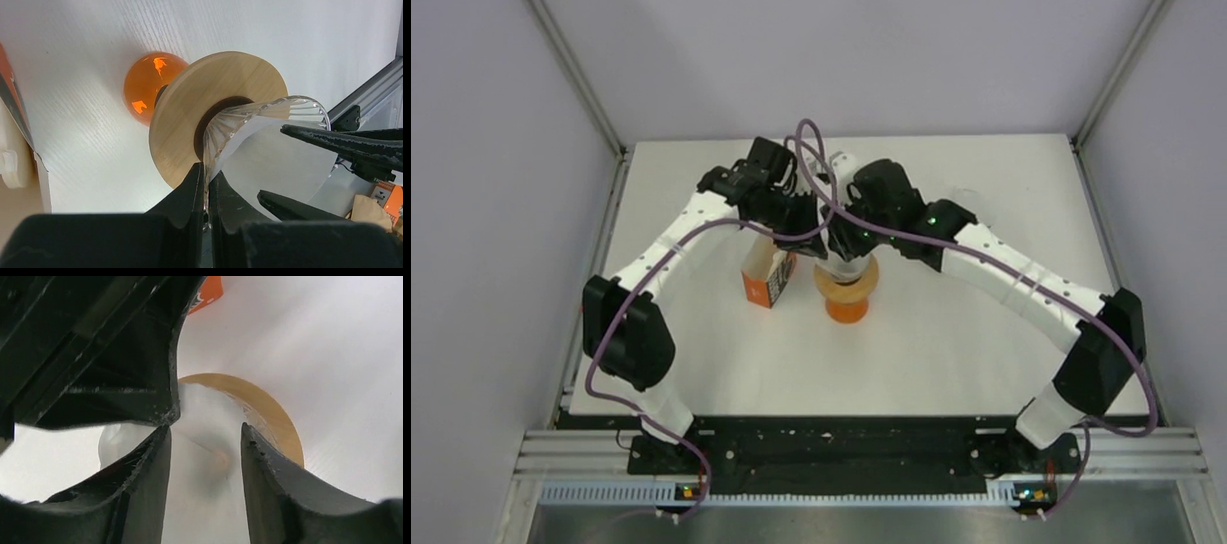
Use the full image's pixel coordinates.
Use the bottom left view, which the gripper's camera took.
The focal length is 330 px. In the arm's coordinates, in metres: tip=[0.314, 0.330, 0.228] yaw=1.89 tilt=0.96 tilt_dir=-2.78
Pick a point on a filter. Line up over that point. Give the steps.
Filter: pixel (202, 542)
Spot straight below the gripper: (210, 434)
Offset right in the image ≈ -0.004 m
Offset up in the image ≈ -0.056 m
Image right, in the arm's axes = (cos(yaw), sin(yaw)) = (cos(1.89), sin(1.89)) = (-0.314, 0.949)
Image up, in the arm's axes = (-sin(yaw), cos(yaw)) = (-0.949, -0.314)
Move = offset right × image right + offset up × image up = -0.004 × (-0.314, 0.949) + (-0.056) × (-0.949, -0.314) = (0.054, 0.014) m
Goal = tip + move = (0.314, 0.330) + (0.054, 0.014) = (0.368, 0.344) m
Length of the move = √(0.054² + 0.014²) = 0.056 m
Lined up before the move (within 0.02 m)? 0.056 ≥ 0.02, so no
